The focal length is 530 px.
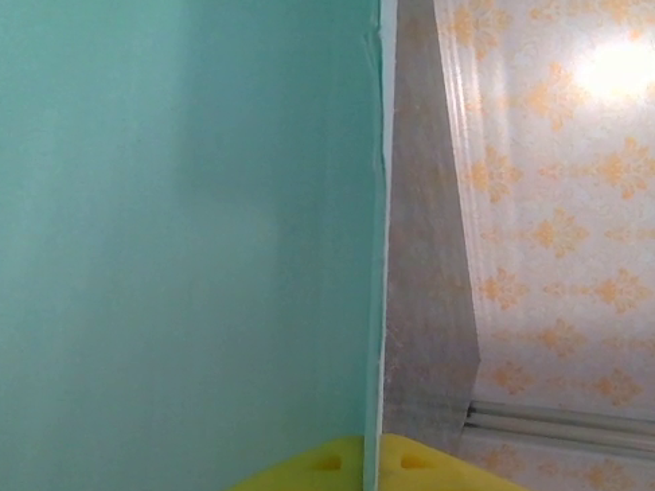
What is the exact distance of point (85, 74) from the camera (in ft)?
0.449

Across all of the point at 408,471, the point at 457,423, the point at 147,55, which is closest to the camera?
the point at 408,471

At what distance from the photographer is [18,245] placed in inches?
5.00

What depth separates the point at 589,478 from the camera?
1.934 ft

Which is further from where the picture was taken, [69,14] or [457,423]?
[457,423]

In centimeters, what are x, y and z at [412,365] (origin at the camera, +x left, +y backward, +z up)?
(-6.7, -41.0, -9.5)

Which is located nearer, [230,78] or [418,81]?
[230,78]

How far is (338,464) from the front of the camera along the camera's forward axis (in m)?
0.080

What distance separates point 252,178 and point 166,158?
0.074 ft

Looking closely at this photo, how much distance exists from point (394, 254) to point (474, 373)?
1.046ft

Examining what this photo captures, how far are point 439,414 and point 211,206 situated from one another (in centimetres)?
40.9

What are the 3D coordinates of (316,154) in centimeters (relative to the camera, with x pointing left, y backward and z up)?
(0.3, -14.3, 2.4)

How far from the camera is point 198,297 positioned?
136 mm

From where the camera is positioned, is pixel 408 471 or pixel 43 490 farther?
pixel 43 490

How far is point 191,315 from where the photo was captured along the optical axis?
0.135 meters

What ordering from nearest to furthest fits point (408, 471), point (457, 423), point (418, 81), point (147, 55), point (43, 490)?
point (408, 471) < point (43, 490) < point (147, 55) < point (418, 81) < point (457, 423)

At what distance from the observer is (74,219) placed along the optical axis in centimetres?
13.3

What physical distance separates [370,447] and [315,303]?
0.195 feet

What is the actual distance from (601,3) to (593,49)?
1.37 inches

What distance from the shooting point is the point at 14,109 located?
0.418ft

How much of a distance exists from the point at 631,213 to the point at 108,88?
1.597 ft

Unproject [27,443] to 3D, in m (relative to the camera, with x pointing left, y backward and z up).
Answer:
(0.068, -0.122, -0.045)

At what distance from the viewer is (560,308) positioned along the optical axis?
570 millimetres
